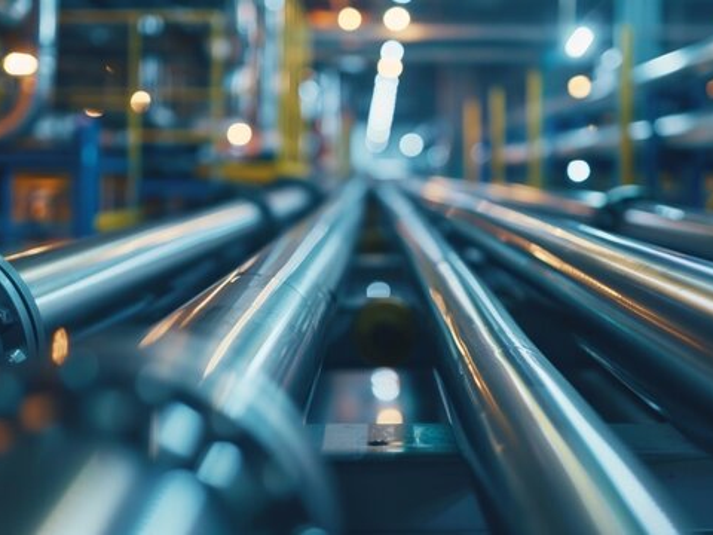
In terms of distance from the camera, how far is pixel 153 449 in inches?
22.2

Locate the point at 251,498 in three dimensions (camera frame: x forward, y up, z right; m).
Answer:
(0.58, -0.14, -0.06)

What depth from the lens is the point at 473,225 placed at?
2523 millimetres

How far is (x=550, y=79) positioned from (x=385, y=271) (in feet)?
35.8

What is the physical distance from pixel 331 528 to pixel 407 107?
22022mm

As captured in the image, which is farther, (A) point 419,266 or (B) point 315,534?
(A) point 419,266

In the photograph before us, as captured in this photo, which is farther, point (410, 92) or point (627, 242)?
point (410, 92)

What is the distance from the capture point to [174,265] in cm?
185

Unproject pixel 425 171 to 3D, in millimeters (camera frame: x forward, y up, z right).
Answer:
(18960, 1955, 1410)

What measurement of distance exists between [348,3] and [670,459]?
480 inches

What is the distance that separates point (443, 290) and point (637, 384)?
41 centimetres

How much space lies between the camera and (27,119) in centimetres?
354

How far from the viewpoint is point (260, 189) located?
3.08 metres

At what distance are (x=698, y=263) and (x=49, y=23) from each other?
291cm

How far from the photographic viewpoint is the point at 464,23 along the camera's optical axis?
1220 cm

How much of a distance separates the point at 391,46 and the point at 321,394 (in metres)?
10.0

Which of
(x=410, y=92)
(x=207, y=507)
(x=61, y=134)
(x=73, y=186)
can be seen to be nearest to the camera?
(x=207, y=507)

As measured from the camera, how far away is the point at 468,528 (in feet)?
3.52

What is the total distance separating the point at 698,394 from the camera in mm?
877

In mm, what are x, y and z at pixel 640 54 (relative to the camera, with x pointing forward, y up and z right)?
(6753, 1556, 2077)

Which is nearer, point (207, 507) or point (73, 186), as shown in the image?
point (207, 507)

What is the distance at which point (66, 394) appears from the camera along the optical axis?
55 cm

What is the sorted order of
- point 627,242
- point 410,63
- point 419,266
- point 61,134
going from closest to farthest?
point 627,242 → point 419,266 → point 61,134 → point 410,63
